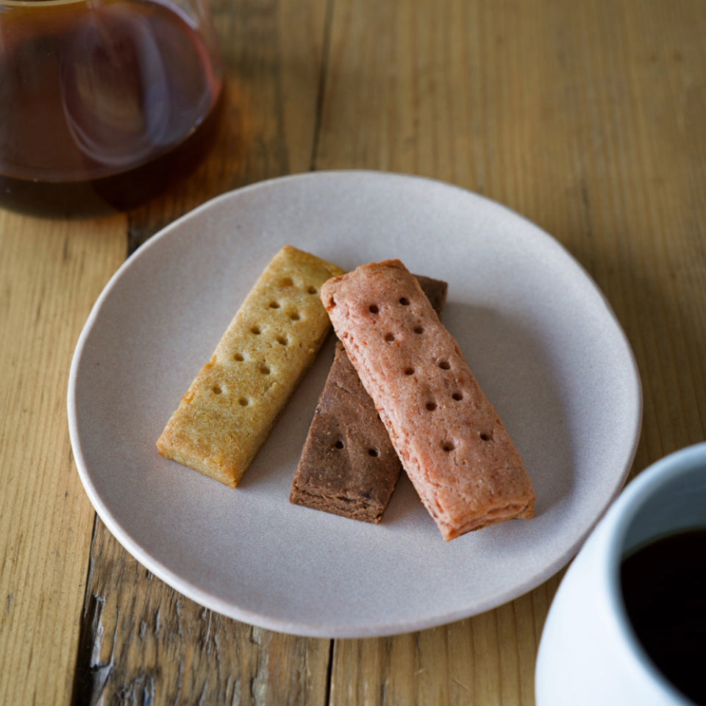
The real width of the golden shortbread cookie at (251, 369) is roughly 2.5cm.
The shortbread cookie at (427, 401) measures 2.7cm across.
The straight-line distance between the shortbread cookie at (427, 401) and the golden shortbread cookie at (251, 369) is 5.5cm.
The physical width of the ceramic plate at (320, 551) comes out to 16.5cm.
The depth at the ceramic plate at (320, 551) is 31.0cm.
